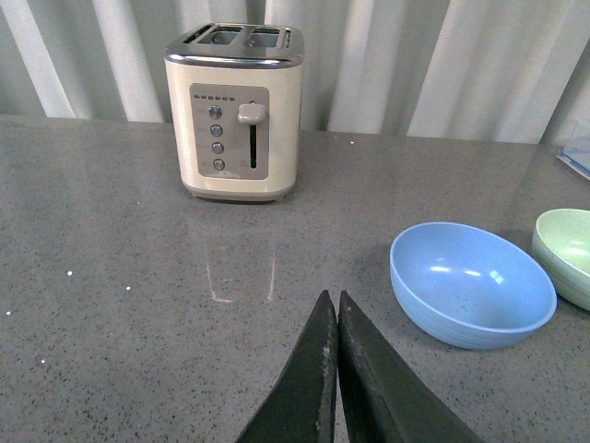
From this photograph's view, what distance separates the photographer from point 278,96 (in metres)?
0.386

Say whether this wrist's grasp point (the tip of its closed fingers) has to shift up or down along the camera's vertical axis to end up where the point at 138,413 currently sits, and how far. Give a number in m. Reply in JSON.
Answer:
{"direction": "down", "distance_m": 0.106}

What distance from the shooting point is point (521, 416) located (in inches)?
10.25

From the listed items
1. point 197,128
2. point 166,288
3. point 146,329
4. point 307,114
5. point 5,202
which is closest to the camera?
point 146,329

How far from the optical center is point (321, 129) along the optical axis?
0.726 metres

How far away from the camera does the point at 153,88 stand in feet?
2.180

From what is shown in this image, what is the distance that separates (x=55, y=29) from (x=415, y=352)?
72.9 centimetres

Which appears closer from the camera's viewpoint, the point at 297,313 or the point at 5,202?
the point at 297,313

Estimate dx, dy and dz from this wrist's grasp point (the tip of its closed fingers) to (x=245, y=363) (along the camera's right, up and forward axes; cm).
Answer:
(-4.7, -8.5, 18.4)

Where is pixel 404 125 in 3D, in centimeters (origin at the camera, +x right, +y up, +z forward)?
(21.1, 19.4, 70.7)

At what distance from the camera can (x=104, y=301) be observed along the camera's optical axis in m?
0.332

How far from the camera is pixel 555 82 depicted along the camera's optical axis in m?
0.641

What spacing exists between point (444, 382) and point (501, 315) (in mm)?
90

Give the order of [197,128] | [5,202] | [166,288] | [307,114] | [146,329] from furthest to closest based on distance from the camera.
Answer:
[307,114]
[5,202]
[197,128]
[166,288]
[146,329]

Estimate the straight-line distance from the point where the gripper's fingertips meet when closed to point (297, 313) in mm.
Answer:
236

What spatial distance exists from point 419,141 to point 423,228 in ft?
1.299

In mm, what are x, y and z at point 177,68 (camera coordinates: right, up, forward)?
(-120, 162, 375)

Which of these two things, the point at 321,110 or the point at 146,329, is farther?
the point at 321,110

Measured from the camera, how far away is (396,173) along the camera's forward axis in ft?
1.898

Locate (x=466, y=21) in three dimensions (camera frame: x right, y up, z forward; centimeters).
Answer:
(27.5, 32.9, 58.5)

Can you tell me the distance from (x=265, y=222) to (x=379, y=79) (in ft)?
1.205

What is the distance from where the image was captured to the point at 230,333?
0.309 meters

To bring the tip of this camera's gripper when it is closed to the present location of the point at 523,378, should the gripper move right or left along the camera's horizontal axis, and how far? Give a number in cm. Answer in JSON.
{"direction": "right", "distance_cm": 17.0}

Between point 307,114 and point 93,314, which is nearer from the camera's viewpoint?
point 93,314

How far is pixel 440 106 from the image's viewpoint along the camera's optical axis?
2.203 ft

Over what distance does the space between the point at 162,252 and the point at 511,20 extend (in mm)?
647

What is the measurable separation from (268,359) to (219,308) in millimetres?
70
